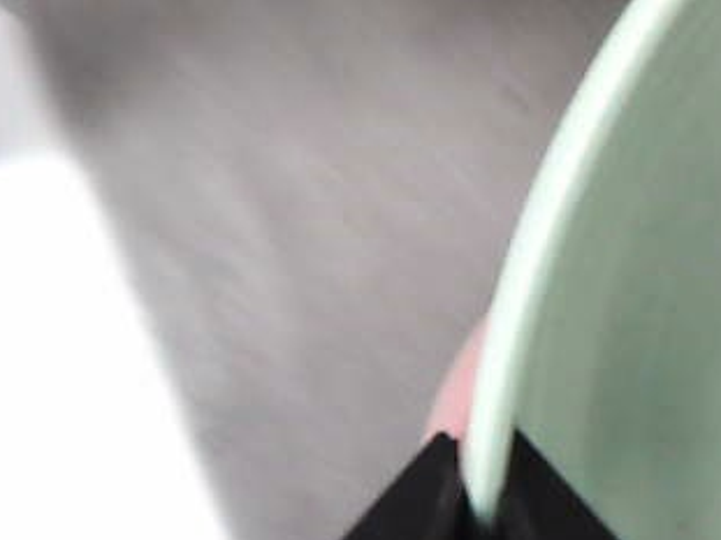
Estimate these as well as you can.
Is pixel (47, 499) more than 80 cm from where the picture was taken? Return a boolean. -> False
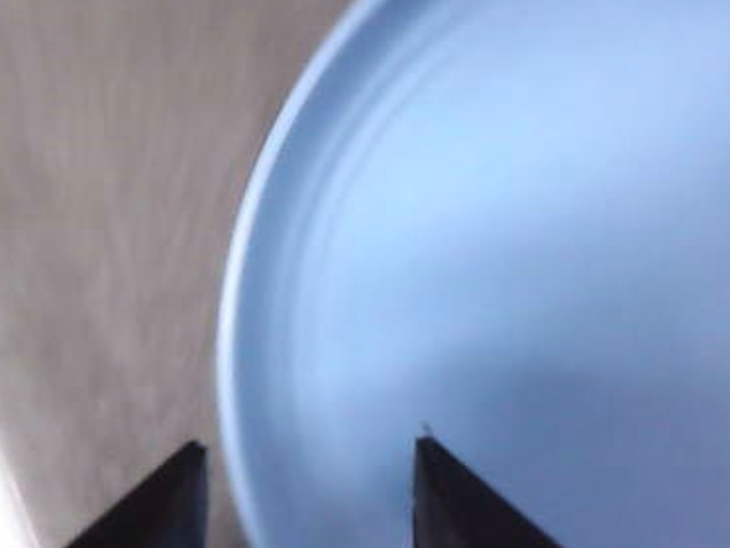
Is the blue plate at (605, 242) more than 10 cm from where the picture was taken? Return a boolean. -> True
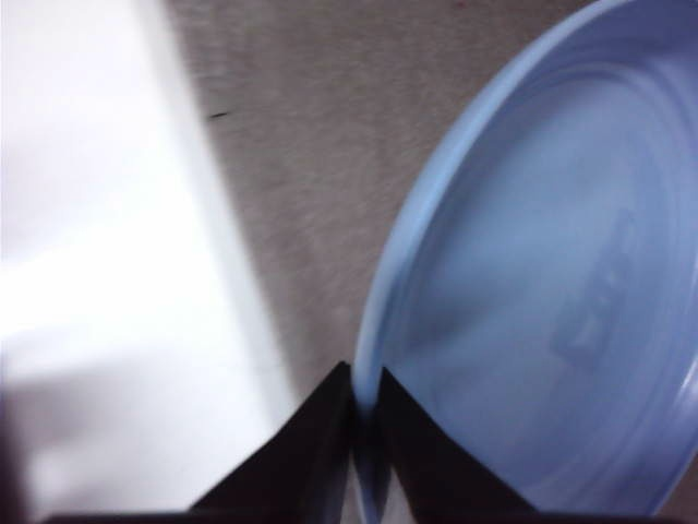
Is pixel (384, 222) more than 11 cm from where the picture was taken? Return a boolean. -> True
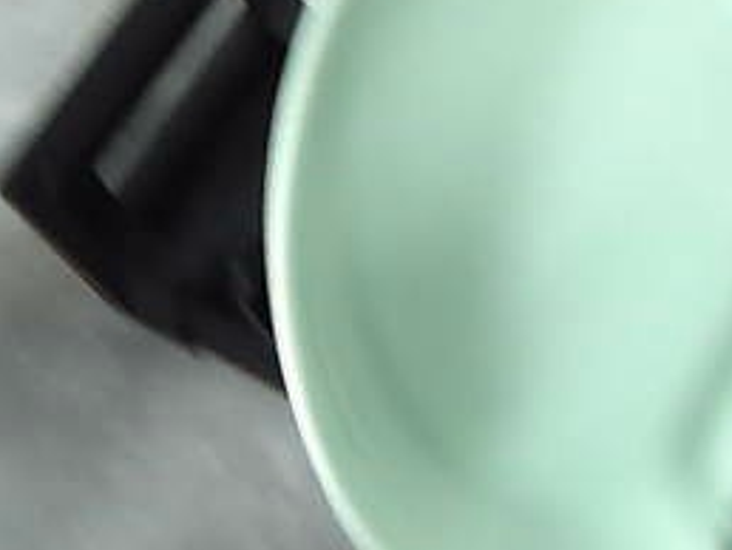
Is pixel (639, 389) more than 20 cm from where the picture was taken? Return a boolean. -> True
